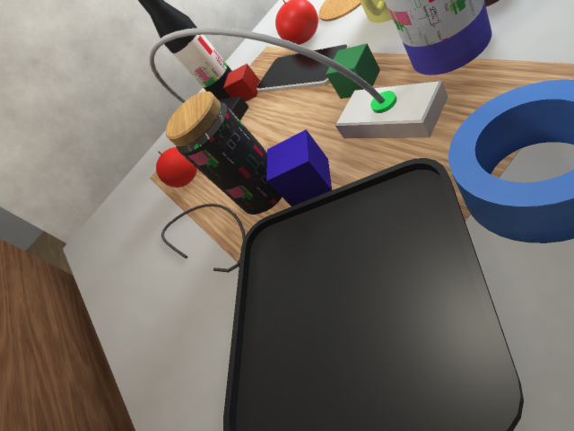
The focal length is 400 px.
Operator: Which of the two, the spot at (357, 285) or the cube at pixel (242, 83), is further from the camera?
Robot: The cube at pixel (242, 83)
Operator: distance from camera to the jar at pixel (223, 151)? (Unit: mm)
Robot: Approximately 406 millimetres
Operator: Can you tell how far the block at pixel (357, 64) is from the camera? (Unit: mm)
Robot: Approximately 471 millimetres
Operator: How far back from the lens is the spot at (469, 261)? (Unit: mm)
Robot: Approximately 296 millimetres
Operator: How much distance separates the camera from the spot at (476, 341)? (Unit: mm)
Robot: Approximately 273 millimetres
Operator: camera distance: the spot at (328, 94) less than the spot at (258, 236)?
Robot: No
